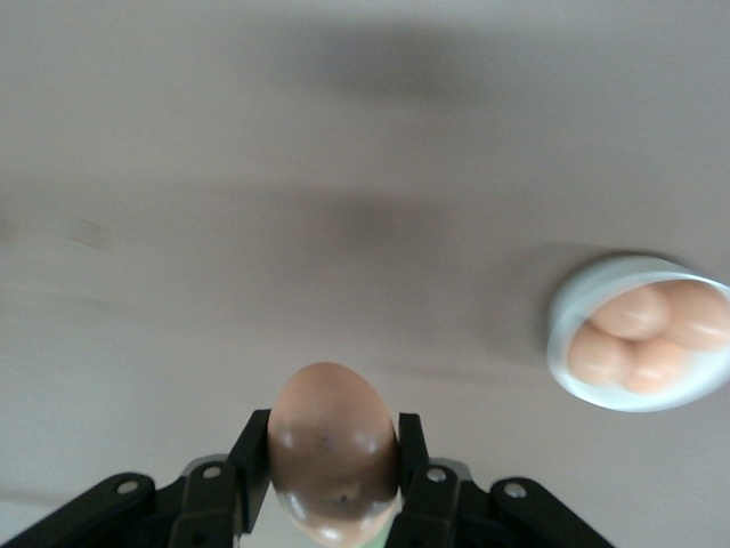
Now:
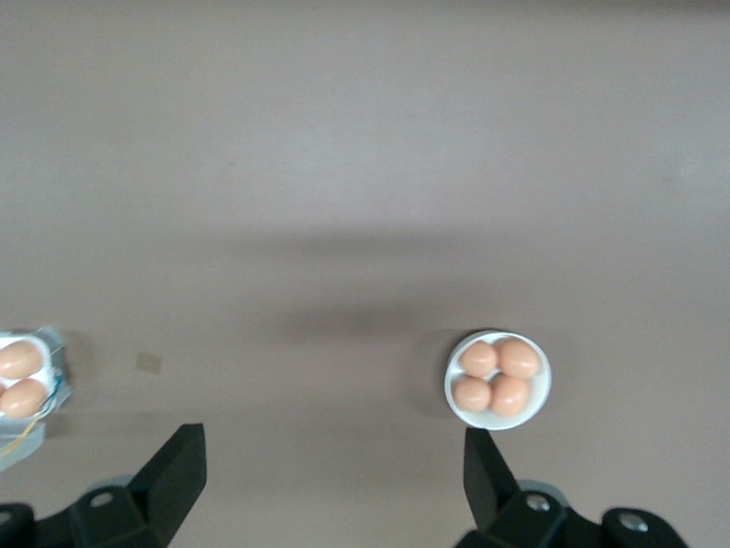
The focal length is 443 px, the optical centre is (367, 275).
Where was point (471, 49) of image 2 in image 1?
out of view
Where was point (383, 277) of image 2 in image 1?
[486, 138]
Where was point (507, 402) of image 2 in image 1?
[652, 377]
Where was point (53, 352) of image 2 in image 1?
out of view
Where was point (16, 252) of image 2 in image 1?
out of view
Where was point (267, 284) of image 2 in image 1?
[272, 126]
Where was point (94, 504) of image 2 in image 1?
on the gripper
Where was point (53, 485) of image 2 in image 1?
out of view
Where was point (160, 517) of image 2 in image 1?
on the gripper
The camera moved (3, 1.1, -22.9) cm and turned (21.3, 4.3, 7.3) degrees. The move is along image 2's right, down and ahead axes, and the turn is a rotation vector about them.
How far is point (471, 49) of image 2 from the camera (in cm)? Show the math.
Match in image 1: out of view, so can't triangulate
Estimated depth ≈ 48.6 cm
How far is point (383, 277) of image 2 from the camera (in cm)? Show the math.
Match in image 1: (486, 138)
Lens distortion: small
With the camera's turn undone = (486, 138) rotated by (-21.3, -4.3, -7.3) degrees = (439, 296)
Disparity in x = 439 − 383 = 56 px
Pixels from centre = 439 − 367 = 72 px
Depth = (focal length × move right − pixels from centre × move ahead) ÷ disparity = (443 × 3 − 72 × (-22.9)) ÷ 56 = (1329 − (-1648.8)) ÷ 56 = 2977.8 ÷ 56 = 53.2 cm
